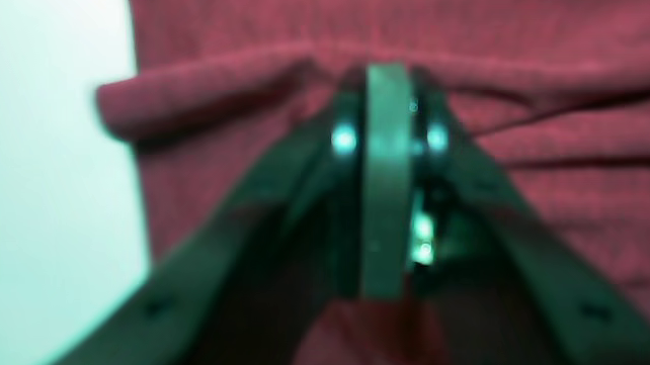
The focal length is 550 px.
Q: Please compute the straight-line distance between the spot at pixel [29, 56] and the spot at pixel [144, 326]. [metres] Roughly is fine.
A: ~0.18 metres
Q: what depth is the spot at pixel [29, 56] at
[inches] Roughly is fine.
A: That's 8 inches.
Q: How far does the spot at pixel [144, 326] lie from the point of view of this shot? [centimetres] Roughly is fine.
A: 6 centimetres or so.
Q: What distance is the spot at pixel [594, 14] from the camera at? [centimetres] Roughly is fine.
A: The camera is 16 centimetres from the spot at pixel [594, 14].
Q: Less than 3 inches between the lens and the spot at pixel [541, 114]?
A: no
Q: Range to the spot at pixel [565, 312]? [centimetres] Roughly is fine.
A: Close to 6 centimetres.
